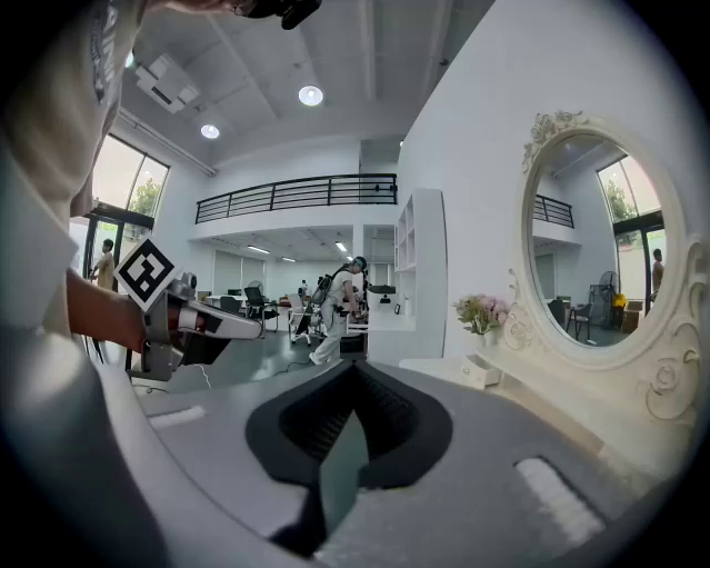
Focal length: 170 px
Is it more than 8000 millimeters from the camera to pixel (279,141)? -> no
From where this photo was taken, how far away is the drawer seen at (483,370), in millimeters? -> approximately 438 millimeters
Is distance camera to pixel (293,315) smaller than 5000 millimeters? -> yes
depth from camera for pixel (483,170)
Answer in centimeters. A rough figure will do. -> approximately 61 centimeters
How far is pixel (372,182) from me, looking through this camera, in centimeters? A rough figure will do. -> approximately 329 centimeters
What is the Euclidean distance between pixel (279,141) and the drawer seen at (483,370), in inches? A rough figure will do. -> approximately 209 inches
